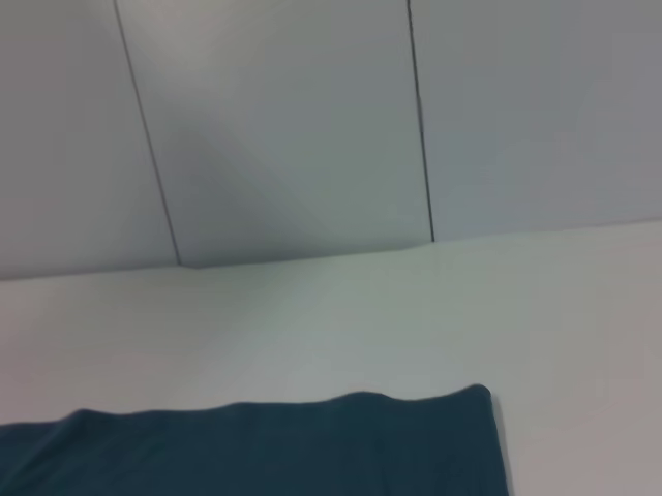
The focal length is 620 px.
More than 40 centimeters between the camera and the point at (561, 296)?
1: Yes
2: No
Answer: 1
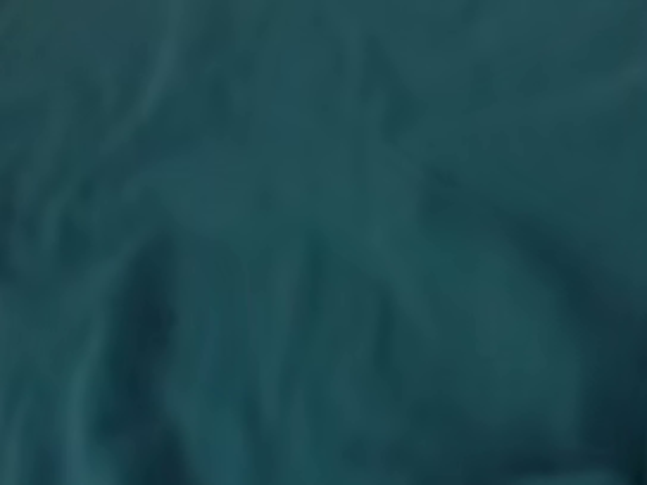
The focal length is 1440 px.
More than 60 centimeters between the camera and the point at (605, 246)?
1: Yes
2: No
Answer: 2
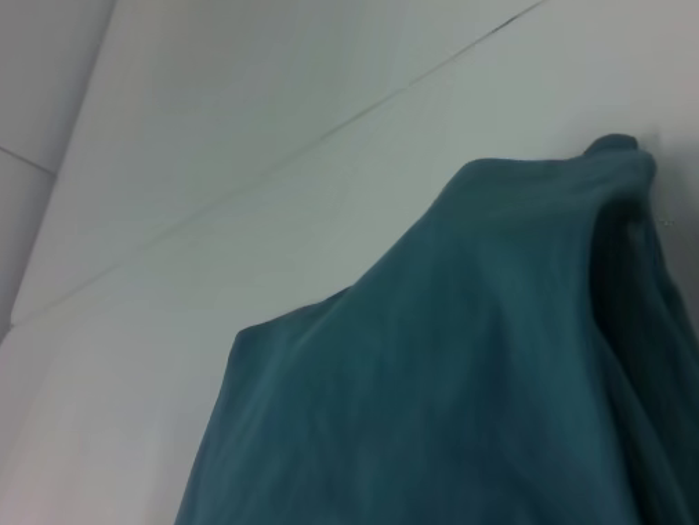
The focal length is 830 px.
More than 150 centimeters between the camera and the point at (112, 281)?
1: No
2: Yes
Answer: 1
